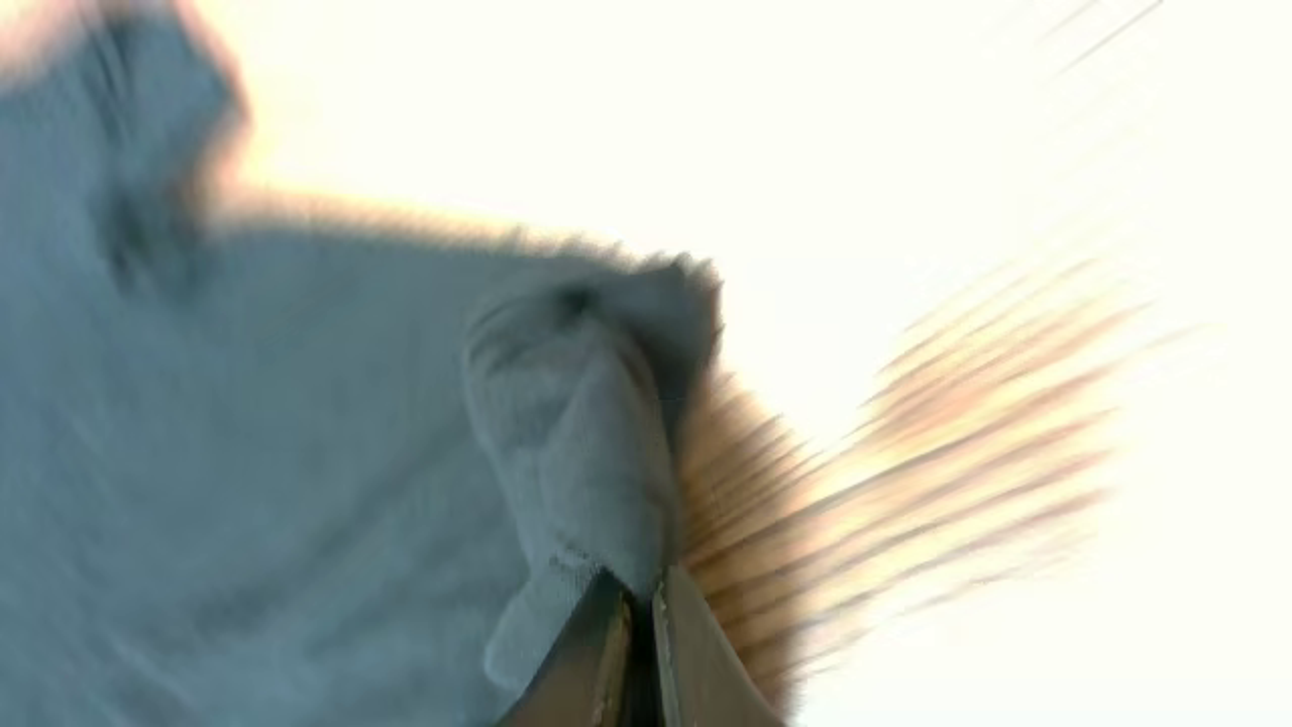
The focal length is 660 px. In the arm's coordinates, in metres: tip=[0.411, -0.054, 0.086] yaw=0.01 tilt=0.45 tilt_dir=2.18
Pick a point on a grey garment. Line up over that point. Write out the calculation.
Grey garment: at (285, 546)
Where the gripper would land: (728, 465)
Gap right in the picture ~ -0.154 m
Gap up in the picture ~ -0.039 m
Picture right, in the arm's axes = (cos(yaw), sin(yaw)) = (cos(0.01), sin(0.01)) = (1.000, 0.010)
Picture up, in the arm's axes = (-sin(yaw), cos(yaw)) = (-0.010, 1.000)
Move = gap right * picture right + gap up * picture up = -0.154 * (1.000, 0.010) + (-0.039) * (-0.010, 1.000) = (-0.154, -0.041) m
Target = tip + move = (0.411, -0.054) + (-0.154, -0.041) = (0.257, -0.095) m
Length of the move = sqrt((-0.154)**2 + (-0.041)**2) = 0.159 m
Lined up before the move (within 0.02 m)? 0.159 >= 0.02, so no
